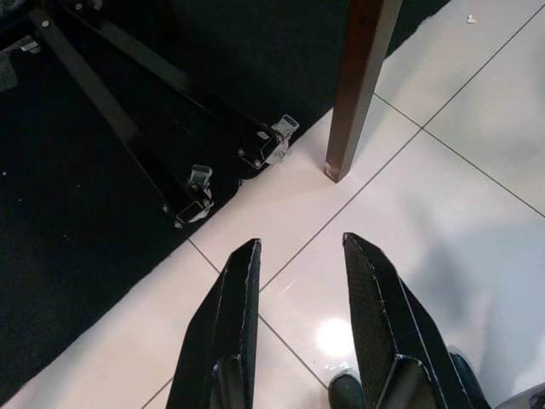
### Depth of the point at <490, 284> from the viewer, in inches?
about 27 in

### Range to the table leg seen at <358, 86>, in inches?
about 18 in

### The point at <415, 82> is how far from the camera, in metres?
about 0.84 m

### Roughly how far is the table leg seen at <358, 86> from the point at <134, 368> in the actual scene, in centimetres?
about 64 cm

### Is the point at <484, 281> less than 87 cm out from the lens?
yes

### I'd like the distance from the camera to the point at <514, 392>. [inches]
about 24 in

